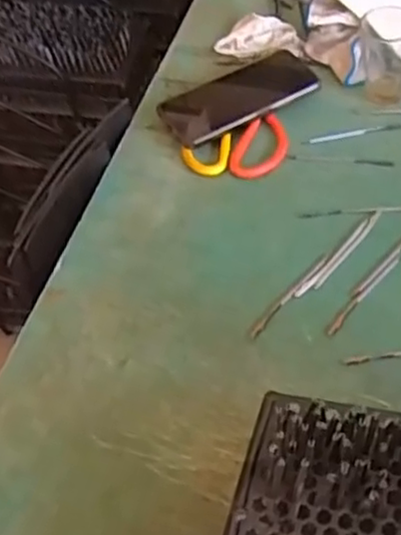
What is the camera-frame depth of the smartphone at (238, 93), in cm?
71.7
